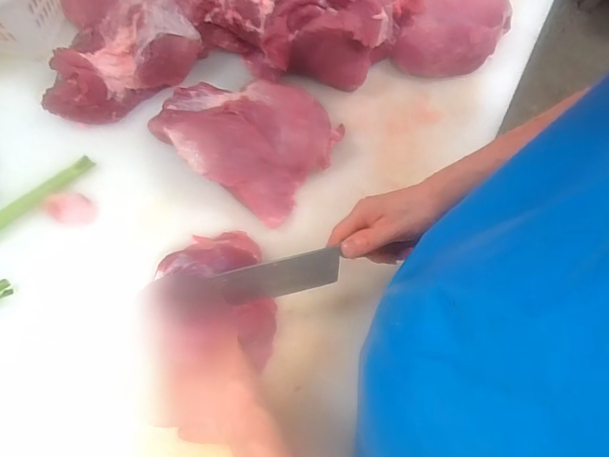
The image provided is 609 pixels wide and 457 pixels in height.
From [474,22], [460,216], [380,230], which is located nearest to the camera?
[460,216]

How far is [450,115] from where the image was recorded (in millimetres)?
677

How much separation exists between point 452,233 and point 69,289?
506mm

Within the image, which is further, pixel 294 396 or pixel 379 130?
pixel 379 130

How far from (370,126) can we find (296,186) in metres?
0.163

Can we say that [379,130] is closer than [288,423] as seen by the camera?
No

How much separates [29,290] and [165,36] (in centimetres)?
41.5

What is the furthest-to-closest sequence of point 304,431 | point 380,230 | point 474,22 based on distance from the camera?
1. point 474,22
2. point 304,431
3. point 380,230

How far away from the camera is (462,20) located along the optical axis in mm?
643

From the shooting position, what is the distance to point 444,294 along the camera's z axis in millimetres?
297

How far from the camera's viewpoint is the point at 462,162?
43.0 cm

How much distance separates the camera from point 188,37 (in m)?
0.648

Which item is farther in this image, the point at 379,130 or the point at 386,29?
the point at 379,130

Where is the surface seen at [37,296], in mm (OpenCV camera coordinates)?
(-354, 90, 547)

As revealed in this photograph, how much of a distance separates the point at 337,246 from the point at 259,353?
17.1 centimetres

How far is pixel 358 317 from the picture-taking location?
549mm

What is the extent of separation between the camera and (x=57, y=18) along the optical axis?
0.664 m

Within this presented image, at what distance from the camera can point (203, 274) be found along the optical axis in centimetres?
50.5

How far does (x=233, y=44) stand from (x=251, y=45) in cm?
3.1

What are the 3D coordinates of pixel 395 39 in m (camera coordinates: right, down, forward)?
(0.151, -0.312, 0.680)

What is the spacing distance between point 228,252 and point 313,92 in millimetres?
304

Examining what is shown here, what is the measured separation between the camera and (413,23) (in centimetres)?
66.2

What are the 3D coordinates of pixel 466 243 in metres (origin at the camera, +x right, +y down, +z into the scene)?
(0.119, 0.011, 0.302)
